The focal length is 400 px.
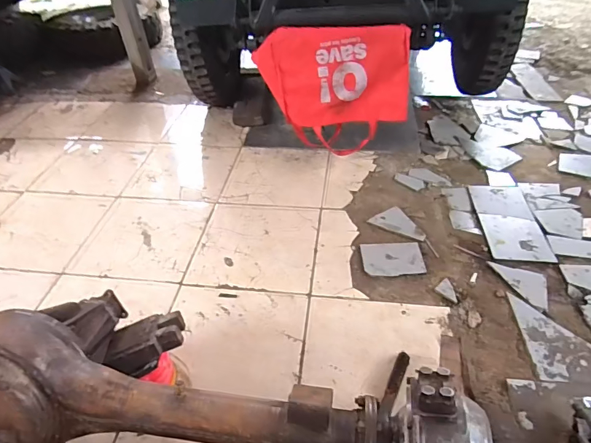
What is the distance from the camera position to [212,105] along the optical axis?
1898 millimetres

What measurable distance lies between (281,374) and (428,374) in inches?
19.72

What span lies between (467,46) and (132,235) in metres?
1.46

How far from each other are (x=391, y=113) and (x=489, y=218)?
1.611 ft

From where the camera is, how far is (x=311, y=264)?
1.26 meters

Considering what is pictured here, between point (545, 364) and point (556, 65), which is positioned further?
point (556, 65)

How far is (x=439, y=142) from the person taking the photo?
5.483 feet

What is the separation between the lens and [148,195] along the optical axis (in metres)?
1.53

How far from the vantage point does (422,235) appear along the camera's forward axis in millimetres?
1309

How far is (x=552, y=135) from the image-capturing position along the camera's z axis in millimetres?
1666

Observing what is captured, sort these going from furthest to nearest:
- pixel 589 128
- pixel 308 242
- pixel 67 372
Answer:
1. pixel 589 128
2. pixel 308 242
3. pixel 67 372

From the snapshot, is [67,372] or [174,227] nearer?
[67,372]

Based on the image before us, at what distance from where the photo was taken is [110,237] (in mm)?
1365

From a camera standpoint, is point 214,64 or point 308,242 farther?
point 214,64

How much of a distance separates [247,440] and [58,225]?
113.6cm

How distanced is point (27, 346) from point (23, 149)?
4.626 ft

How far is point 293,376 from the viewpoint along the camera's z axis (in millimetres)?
1003

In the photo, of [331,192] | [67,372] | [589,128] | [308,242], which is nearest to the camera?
[67,372]

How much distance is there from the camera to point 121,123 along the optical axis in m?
1.86

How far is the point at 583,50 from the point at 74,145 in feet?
8.43

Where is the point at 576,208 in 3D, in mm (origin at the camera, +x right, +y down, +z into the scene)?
(938, -42, 1347)

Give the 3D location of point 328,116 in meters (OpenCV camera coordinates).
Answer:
(0.121, -0.380, 1.463)

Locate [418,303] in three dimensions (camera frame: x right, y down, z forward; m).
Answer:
(0.348, 0.232, 1.141)
